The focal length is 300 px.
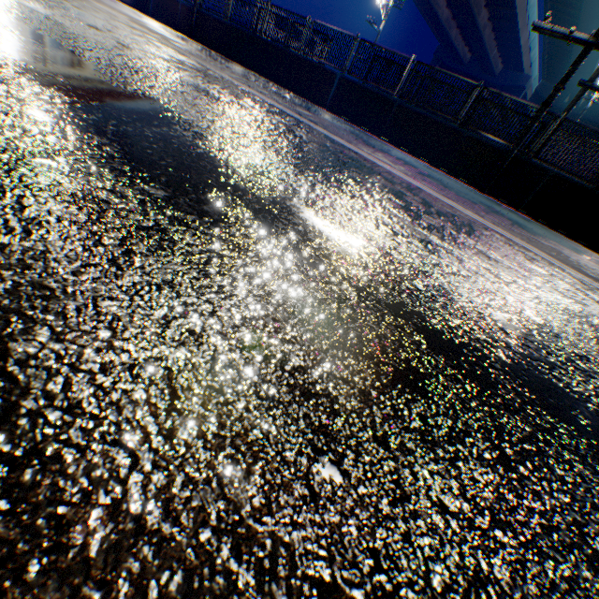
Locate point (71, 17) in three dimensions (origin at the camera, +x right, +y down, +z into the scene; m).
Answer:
(-3.26, -4.04, 4.29)

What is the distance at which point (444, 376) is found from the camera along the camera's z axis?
38.1 inches

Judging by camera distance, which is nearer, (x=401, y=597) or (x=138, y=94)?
(x=401, y=597)

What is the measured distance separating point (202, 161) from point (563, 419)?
1991mm

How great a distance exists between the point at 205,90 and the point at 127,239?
154 inches

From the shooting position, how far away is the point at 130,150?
4.61ft

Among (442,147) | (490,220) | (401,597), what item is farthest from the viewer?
(442,147)

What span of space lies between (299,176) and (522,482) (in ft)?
6.99

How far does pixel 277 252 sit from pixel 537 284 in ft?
8.32

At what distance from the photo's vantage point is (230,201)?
4.57 feet

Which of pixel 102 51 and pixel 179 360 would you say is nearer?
pixel 179 360

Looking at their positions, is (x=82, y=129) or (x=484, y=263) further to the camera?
(x=484, y=263)

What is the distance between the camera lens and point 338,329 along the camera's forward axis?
37.1 inches

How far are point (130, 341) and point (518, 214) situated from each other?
36.1 feet

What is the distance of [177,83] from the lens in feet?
11.1

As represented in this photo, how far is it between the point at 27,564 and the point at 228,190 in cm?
143

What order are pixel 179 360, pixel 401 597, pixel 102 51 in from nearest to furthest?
1. pixel 401 597
2. pixel 179 360
3. pixel 102 51

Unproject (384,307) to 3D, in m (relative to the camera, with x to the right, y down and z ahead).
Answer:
(0.33, 0.03, 1.17)

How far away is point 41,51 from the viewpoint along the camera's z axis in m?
2.18

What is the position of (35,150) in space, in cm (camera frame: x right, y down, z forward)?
(-95, -53, 107)

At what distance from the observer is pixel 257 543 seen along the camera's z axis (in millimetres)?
448

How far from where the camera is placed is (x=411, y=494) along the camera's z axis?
0.60 meters

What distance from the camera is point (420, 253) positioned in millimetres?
1934
